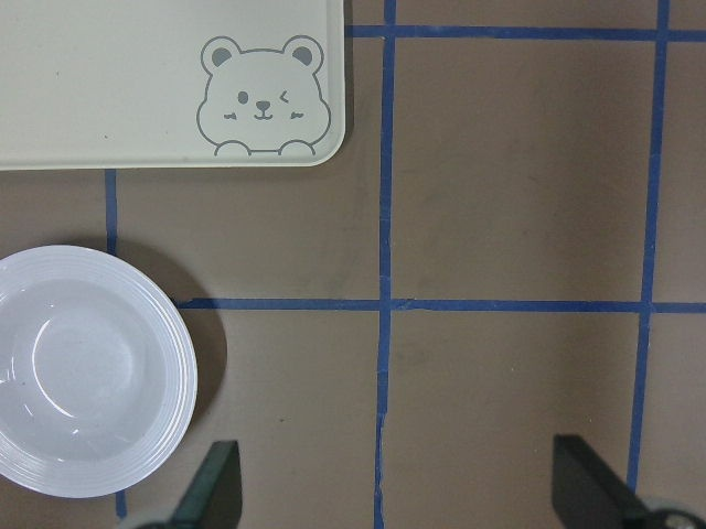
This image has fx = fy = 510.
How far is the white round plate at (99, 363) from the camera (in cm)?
46.0
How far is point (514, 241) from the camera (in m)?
0.460
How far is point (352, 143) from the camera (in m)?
0.450
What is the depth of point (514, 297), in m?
0.465
